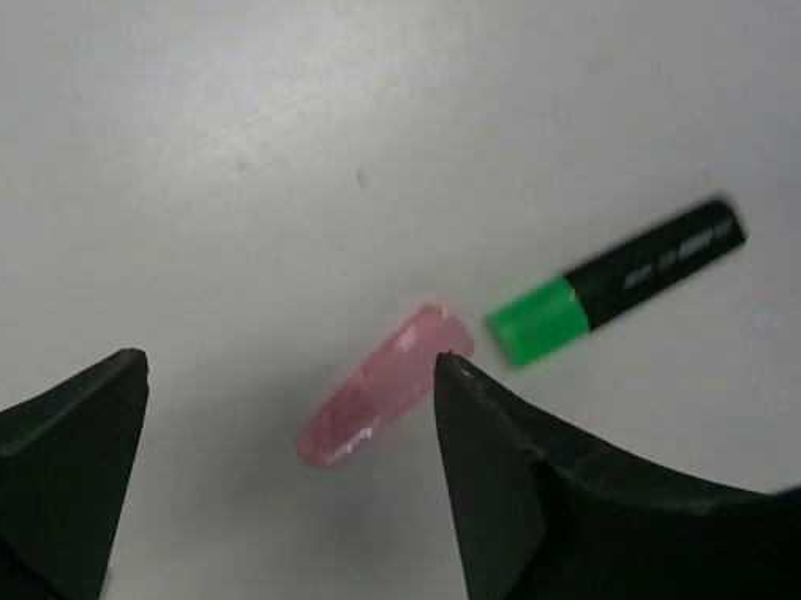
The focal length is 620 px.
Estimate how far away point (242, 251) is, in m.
0.254
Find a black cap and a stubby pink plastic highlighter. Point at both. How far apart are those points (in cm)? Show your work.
Black cap: at (615, 280), depth ~ 23.9 cm
Stubby pink plastic highlighter: at (383, 405), depth ~ 25.1 cm
Difference across the image ~ 10.2 cm
Depth difference = 25.1 - 23.9 = 1.2 cm
Total distance = sqrt(difference across the image**2 + depth difference**2) = sqrt(10.2**2 + 1.2**2) = 10.3 cm
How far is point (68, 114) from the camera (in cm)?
24.7
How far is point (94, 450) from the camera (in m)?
0.115
